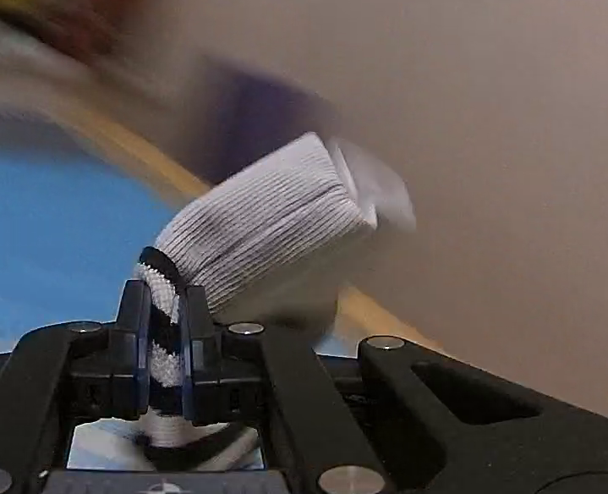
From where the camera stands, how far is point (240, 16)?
1320mm

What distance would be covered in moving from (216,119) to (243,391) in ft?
3.808

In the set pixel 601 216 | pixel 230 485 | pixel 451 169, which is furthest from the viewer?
pixel 451 169

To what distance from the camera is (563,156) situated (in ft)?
3.127

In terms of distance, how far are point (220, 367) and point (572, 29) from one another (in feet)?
3.370

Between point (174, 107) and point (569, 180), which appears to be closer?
point (569, 180)

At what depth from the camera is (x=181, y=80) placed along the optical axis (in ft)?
4.315

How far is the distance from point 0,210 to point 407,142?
71.1cm

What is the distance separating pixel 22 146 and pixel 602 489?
105.2 cm

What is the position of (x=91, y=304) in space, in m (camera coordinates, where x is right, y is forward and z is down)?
(-0.202, 0.588, 0.059)

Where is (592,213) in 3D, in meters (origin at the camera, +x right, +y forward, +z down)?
(0.456, 0.922, -0.037)

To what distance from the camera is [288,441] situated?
7.1 cm

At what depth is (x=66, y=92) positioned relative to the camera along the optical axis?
119.5cm

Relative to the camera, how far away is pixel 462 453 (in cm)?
6.8

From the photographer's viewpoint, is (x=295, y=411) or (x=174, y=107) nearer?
(x=295, y=411)

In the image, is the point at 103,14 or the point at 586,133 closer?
the point at 586,133

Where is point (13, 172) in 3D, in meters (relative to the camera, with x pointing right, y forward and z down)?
(-0.416, 0.838, -0.101)

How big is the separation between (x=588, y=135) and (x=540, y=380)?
0.384 m

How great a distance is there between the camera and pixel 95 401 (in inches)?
3.56

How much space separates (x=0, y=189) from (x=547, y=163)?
32.47 inches

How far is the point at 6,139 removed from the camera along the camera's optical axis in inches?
37.72

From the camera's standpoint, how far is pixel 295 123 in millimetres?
1217

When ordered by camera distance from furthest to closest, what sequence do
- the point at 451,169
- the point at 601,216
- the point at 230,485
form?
the point at 451,169 → the point at 601,216 → the point at 230,485
